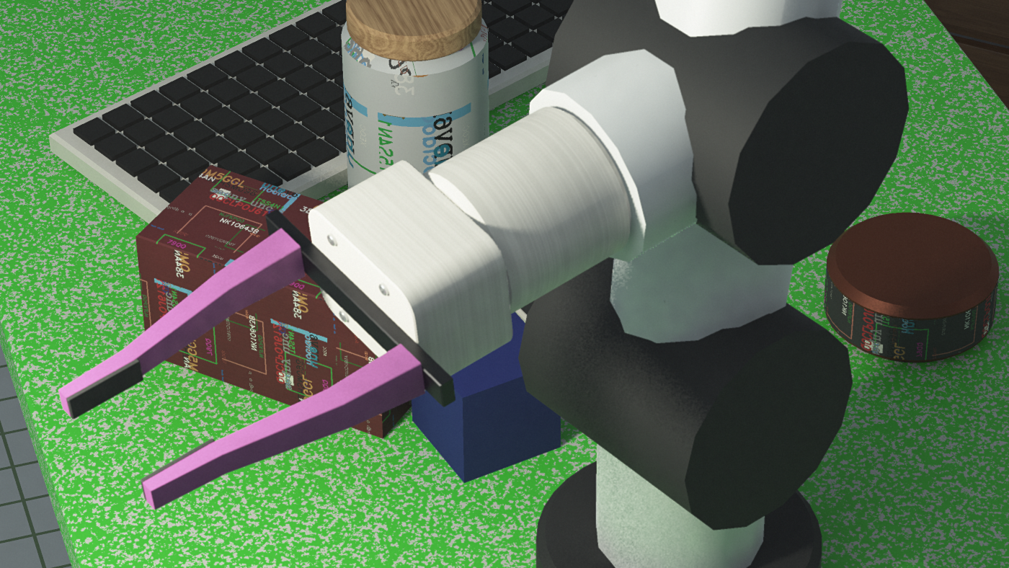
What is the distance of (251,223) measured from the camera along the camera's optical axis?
1.593 m

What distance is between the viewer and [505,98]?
5.896 ft

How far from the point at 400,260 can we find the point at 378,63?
16.76 inches

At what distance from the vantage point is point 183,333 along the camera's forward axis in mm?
1234

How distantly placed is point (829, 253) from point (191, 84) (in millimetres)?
374

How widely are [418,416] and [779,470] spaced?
0.238 metres

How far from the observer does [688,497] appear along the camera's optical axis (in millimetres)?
1370

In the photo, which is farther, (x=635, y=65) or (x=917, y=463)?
(x=917, y=463)

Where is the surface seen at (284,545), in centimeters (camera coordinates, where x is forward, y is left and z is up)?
(152.2, 10.2, -12.1)

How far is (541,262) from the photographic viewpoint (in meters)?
1.241

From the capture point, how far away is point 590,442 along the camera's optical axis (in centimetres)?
157.8

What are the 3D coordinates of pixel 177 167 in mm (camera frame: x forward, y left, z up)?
(1728, 171, 61)

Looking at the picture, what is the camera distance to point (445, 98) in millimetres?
1637

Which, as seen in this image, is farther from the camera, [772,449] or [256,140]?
[256,140]

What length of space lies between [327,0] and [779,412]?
0.585 metres

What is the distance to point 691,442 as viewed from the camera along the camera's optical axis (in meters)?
1.353

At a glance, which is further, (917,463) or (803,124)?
(917,463)
